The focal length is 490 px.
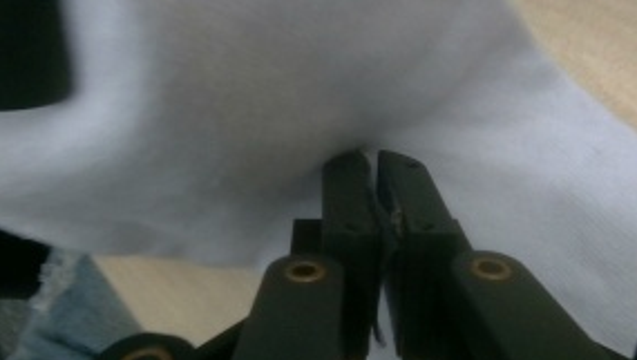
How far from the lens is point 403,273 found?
0.241ft

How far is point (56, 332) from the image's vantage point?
21.5cm

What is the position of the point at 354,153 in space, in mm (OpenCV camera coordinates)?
(7, -6, 101)

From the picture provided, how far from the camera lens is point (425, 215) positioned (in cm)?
7.6

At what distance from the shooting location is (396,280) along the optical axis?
0.076 metres

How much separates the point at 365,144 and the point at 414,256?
1.44 inches

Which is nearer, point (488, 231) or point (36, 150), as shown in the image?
point (36, 150)

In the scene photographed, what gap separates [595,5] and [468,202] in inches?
2.19

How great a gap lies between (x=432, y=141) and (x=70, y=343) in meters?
0.184

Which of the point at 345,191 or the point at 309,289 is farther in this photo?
the point at 345,191

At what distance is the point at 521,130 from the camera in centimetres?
9.9

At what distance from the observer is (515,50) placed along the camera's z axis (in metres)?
0.100

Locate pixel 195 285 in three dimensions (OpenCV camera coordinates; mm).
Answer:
(-37, 32, 149)

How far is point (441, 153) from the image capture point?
10.6 centimetres

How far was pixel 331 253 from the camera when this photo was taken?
0.074 metres

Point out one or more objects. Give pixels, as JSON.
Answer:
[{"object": "cloth", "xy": [300, 59]}]

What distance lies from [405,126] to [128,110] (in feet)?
0.186

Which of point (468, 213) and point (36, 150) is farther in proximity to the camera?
point (468, 213)
